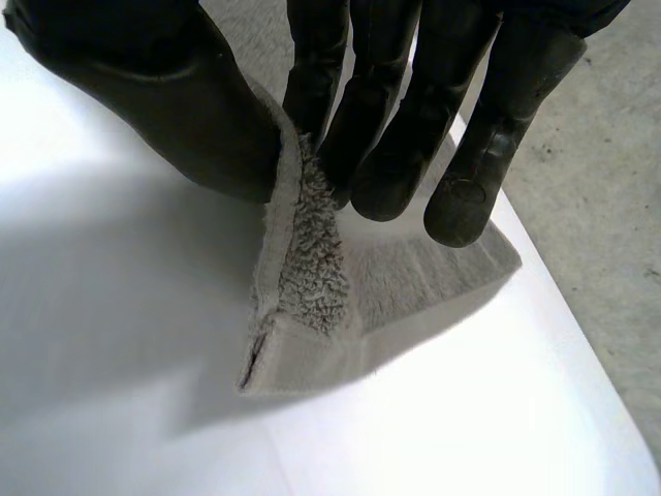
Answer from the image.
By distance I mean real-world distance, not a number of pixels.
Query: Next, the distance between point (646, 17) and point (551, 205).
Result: About 240 mm
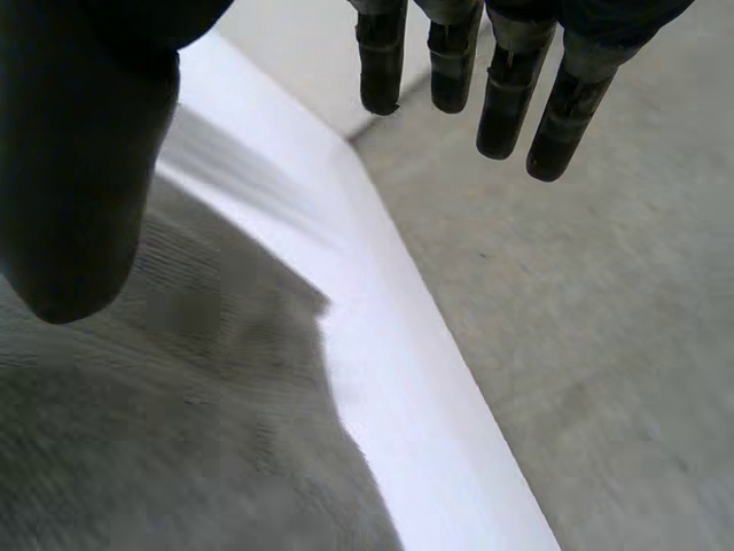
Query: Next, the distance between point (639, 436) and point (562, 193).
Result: About 330 mm
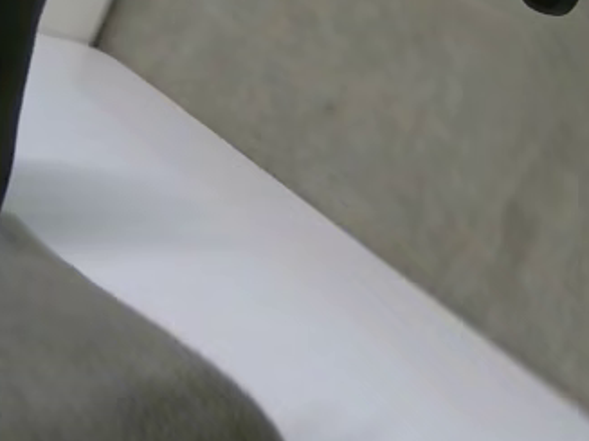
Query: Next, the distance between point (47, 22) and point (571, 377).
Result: About 714 mm
